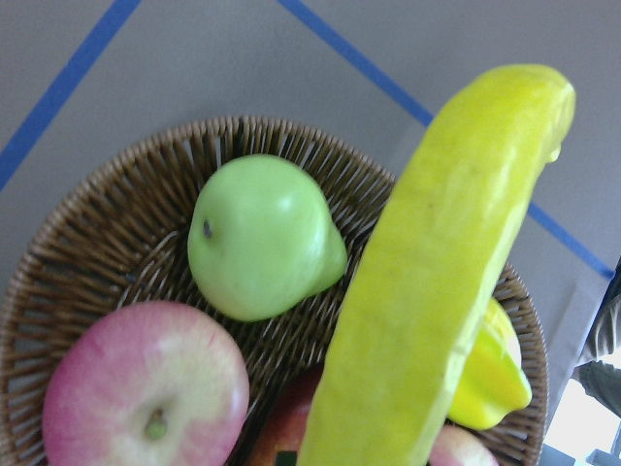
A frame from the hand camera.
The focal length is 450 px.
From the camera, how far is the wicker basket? 22.2 centimetres
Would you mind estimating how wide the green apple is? 7.4 centimetres
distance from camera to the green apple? 20.3 centimetres
